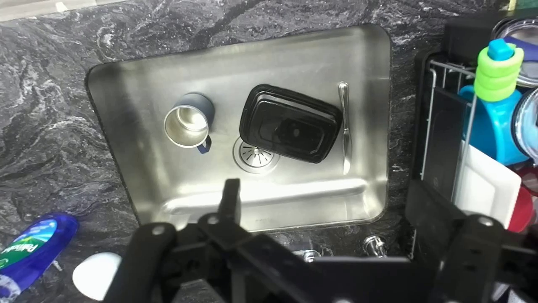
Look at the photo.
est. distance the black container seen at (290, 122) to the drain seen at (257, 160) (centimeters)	15.4
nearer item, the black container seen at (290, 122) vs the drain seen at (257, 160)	black container
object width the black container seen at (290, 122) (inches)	5.7
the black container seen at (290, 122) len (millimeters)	219
